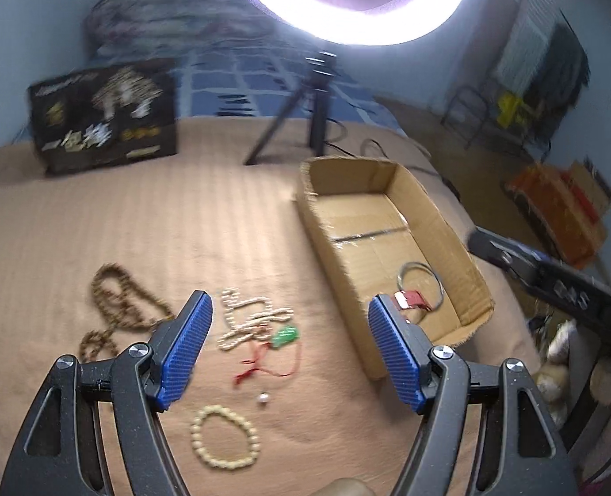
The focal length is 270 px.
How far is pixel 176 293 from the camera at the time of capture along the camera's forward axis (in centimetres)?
24.6

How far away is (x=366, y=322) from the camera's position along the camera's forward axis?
0.222 metres

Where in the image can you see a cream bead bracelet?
(224, 437)

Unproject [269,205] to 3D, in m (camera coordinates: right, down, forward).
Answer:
(-0.046, -0.055, 0.347)

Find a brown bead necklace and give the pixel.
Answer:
(119, 314)

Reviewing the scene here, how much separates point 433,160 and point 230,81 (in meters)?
1.099

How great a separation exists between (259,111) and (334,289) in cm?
41.1

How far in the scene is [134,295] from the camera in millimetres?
231

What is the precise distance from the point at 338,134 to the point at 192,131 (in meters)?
0.273

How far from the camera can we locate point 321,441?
0.655 feet

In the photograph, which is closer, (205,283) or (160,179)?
(205,283)

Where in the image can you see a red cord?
[269,367]

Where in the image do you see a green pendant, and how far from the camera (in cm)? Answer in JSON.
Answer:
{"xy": [286, 336], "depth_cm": 24.9}

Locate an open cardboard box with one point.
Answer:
[331, 230]

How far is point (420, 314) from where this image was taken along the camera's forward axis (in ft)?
0.961

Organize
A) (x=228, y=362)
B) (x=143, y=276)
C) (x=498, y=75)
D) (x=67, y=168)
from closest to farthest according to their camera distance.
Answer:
(x=228, y=362), (x=143, y=276), (x=67, y=168), (x=498, y=75)

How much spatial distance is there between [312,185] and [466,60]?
2.104m

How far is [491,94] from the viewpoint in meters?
1.508

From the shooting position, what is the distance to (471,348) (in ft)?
0.954

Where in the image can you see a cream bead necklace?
[254,319]

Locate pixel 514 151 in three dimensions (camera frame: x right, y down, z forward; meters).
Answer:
(2.102, -0.894, 1.986)

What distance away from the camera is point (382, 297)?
0.365ft

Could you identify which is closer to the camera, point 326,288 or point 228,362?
point 228,362
